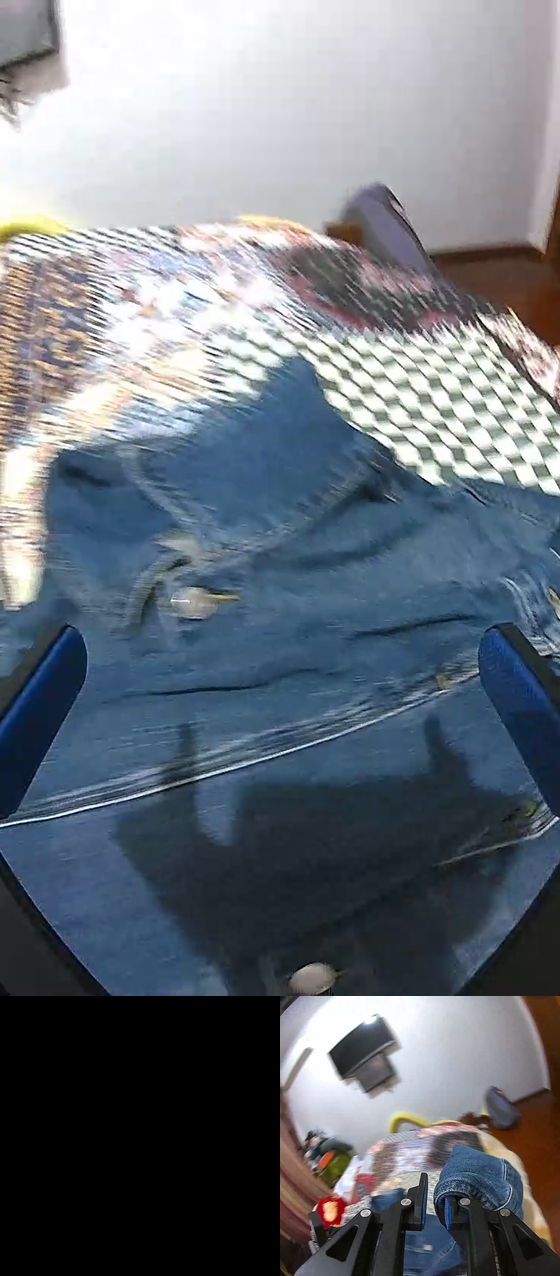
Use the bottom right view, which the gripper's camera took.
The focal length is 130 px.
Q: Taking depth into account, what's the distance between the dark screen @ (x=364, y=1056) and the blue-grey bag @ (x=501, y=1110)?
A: 158.2 centimetres.
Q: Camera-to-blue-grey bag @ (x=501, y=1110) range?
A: 118.2 centimetres.
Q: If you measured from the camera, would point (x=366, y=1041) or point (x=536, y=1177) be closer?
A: Point (x=536, y=1177).
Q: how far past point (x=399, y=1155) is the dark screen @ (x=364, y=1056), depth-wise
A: 42.0 centimetres.
